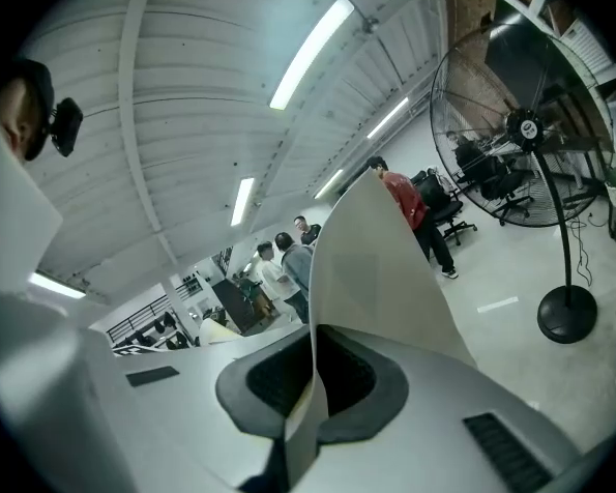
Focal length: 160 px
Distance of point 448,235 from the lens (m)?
Approx. 2.067 m.

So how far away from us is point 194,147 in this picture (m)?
Approx. 1.469 m.

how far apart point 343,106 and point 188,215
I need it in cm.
Approx. 334.8 cm.

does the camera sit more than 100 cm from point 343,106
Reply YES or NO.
YES.

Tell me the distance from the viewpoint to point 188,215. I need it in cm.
Approx. 245.1 cm.

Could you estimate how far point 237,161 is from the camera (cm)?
Approx. 214.4 cm.

